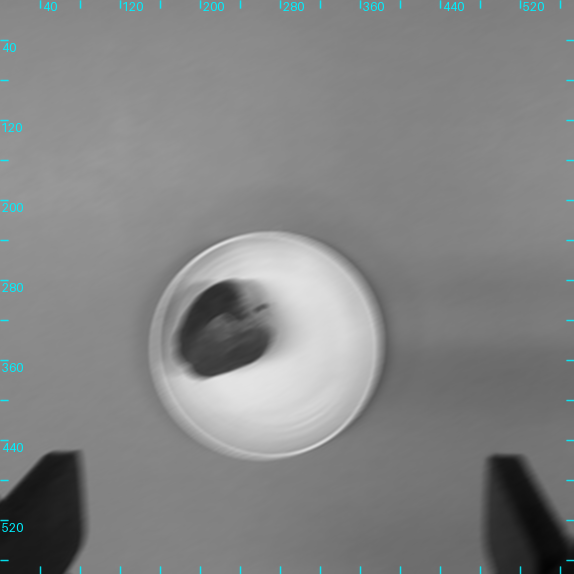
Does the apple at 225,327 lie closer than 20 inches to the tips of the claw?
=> yes
